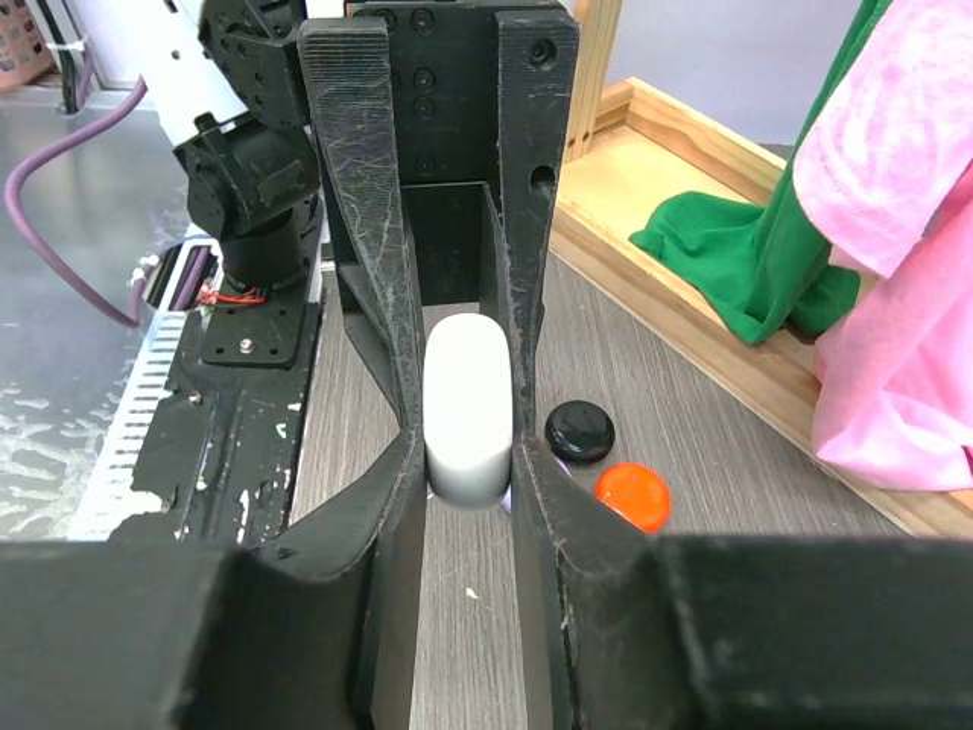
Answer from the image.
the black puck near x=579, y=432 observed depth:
0.409 meters.
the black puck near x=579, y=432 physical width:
0.048 meters.
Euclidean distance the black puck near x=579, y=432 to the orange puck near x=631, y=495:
0.054 meters.
